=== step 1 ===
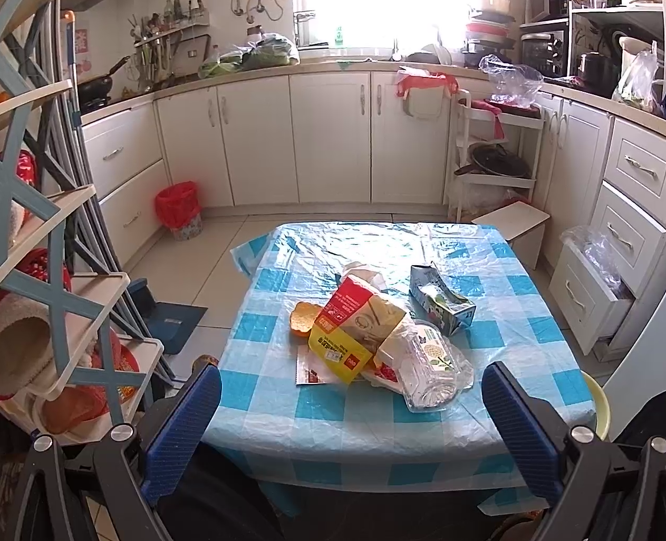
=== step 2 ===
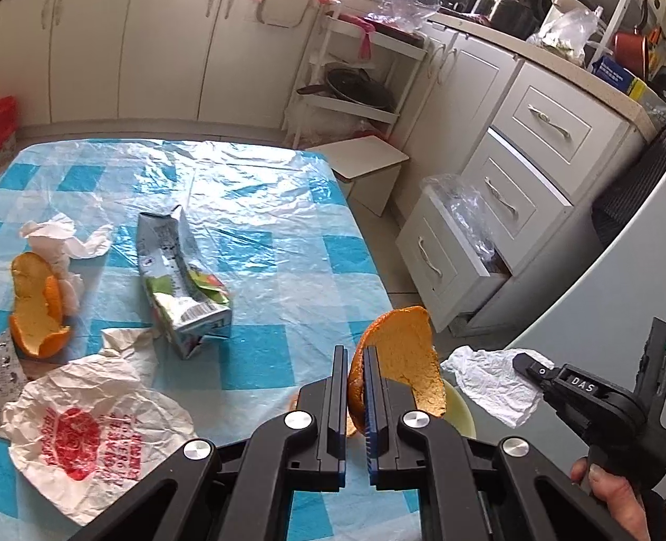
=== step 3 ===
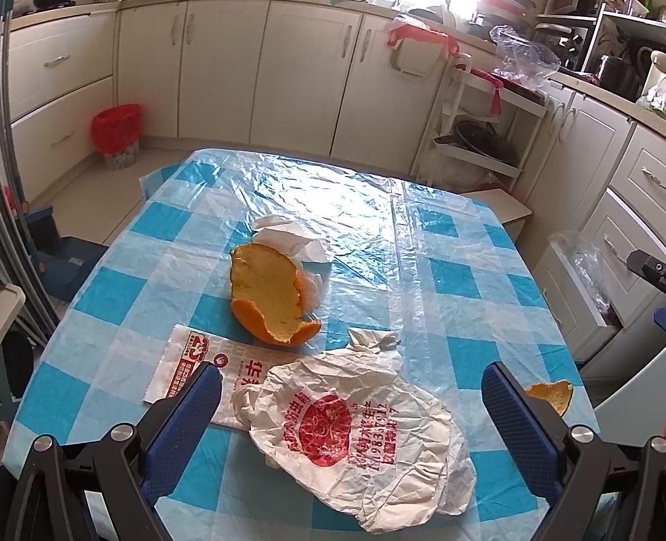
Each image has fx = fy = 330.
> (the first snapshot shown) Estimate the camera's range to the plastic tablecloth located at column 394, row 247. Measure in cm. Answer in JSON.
{"answer_cm": 62.2}
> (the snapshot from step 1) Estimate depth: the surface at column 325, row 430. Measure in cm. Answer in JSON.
{"answer_cm": 32.3}
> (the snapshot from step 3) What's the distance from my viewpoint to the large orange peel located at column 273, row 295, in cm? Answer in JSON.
{"answer_cm": 25.8}
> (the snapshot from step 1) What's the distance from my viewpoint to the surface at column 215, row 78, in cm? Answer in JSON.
{"answer_cm": 127.9}
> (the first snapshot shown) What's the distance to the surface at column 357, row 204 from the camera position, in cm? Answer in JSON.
{"answer_cm": 161.7}
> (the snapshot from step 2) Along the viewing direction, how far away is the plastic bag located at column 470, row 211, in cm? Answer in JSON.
{"answer_cm": 72.2}
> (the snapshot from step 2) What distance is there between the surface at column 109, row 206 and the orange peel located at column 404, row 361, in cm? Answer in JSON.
{"answer_cm": 33.1}
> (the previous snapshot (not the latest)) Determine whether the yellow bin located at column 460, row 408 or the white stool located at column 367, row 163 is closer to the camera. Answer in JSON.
{"answer": "yellow bin"}
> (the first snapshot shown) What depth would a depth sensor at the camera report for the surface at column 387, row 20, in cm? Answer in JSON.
{"answer_cm": 147.1}
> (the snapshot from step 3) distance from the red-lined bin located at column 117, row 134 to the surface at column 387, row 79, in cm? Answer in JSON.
{"answer_cm": 113.1}
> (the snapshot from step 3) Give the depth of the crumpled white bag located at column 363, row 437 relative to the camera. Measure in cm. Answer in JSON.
{"answer_cm": 18.9}
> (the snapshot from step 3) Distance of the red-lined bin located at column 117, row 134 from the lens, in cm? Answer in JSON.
{"answer_cm": 105.7}
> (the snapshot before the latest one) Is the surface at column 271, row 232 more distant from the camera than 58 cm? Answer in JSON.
{"answer": false}
